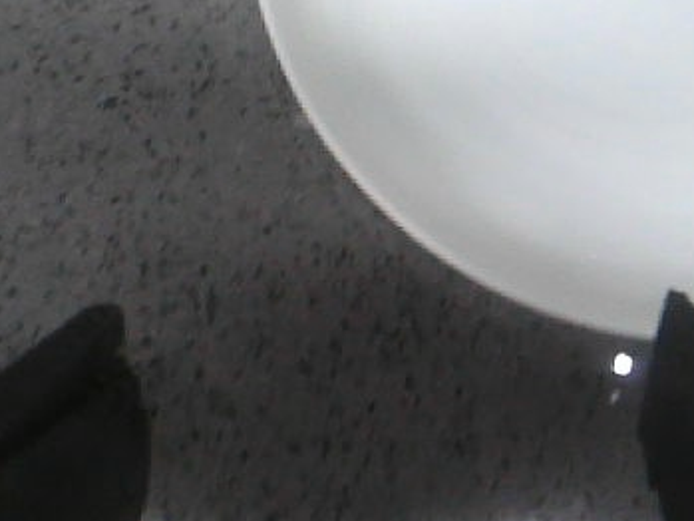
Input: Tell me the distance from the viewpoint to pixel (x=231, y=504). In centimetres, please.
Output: Around 20.5 centimetres.
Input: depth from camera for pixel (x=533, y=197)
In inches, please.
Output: Roughly 8.3 inches.
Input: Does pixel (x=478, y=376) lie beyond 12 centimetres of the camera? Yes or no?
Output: yes
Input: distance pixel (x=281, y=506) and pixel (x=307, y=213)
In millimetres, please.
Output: Best guess: 60 millimetres.
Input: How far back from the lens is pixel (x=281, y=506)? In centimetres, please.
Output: The camera is 20.5 centimetres from pixel (x=281, y=506).
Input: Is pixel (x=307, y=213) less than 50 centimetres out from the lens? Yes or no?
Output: yes
